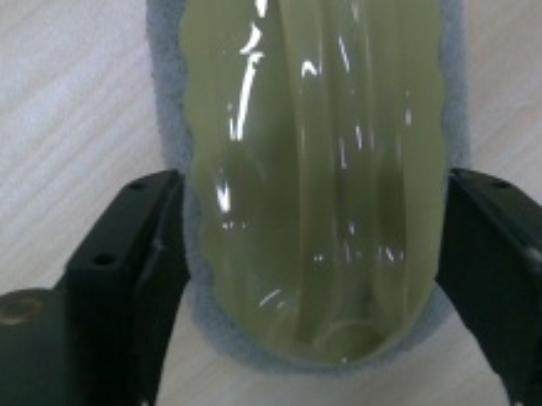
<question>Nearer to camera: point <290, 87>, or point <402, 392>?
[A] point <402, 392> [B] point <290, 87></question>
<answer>[B]</answer>
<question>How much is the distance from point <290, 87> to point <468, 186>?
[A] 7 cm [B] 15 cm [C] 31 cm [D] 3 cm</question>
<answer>[D]</answer>
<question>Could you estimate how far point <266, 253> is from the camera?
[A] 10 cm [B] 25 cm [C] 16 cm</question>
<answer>[A]</answer>
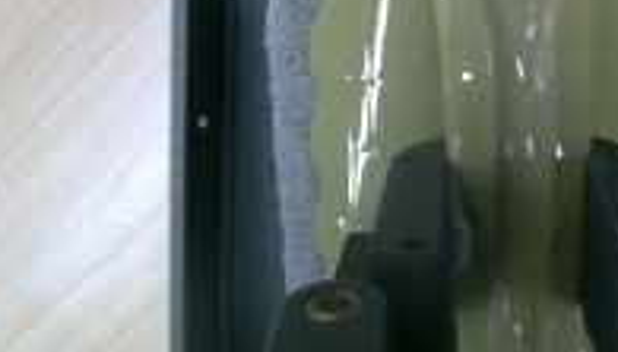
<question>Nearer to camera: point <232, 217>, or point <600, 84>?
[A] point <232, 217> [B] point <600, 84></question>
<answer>[B]</answer>
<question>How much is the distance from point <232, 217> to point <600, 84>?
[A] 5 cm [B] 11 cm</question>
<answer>[B]</answer>
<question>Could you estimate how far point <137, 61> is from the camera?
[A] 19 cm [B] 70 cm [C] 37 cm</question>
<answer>[A]</answer>
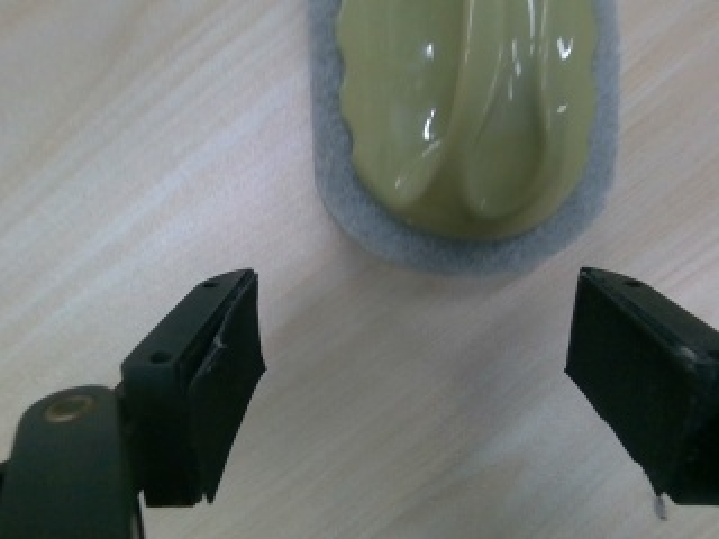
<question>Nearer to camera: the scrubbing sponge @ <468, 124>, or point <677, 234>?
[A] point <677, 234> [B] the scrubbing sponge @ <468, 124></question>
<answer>[B]</answer>
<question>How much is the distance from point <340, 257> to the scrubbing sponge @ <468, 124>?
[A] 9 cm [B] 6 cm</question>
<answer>[B]</answer>
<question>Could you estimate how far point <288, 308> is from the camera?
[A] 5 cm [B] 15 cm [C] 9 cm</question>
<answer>[B]</answer>
